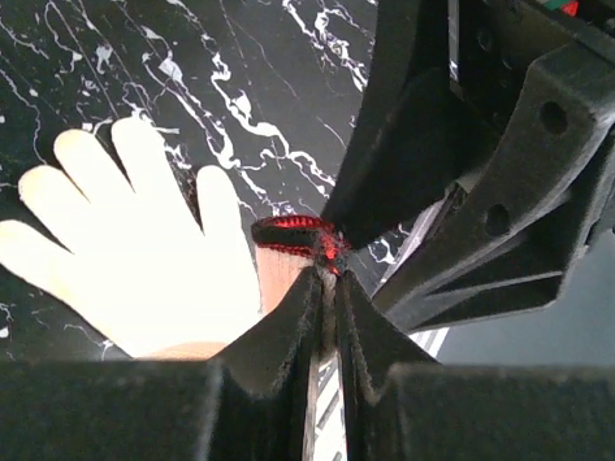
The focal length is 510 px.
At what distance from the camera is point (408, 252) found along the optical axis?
0.500 meters

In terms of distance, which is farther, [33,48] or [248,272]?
[248,272]

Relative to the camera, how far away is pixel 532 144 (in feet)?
0.389

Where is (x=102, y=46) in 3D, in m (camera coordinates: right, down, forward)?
(-0.142, -0.128, 0.355)

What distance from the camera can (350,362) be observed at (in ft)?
0.273

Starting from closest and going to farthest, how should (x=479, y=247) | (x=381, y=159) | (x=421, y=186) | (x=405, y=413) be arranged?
(x=405, y=413)
(x=479, y=247)
(x=381, y=159)
(x=421, y=186)

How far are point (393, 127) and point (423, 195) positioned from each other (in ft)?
0.146

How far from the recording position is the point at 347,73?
49.4 centimetres

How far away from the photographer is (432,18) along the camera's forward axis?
0.141 metres

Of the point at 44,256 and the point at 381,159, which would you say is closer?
the point at 381,159

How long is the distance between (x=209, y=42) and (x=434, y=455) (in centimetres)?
42.0

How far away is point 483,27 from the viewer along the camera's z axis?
0.139m

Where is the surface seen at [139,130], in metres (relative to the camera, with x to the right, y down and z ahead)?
(-0.116, -0.070, 0.356)

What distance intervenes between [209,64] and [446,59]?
0.941 ft

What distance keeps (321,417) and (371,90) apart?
0.307 m

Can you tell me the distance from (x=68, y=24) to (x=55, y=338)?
0.676ft

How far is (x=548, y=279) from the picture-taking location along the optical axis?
173 millimetres

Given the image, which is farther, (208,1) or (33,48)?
(208,1)

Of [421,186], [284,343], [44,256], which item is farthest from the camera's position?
[44,256]

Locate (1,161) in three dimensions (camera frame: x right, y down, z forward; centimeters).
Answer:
(-18.1, -4.1, 30.7)

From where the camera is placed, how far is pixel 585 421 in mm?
31

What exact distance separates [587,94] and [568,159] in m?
0.015

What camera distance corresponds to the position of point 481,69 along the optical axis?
0.497ft
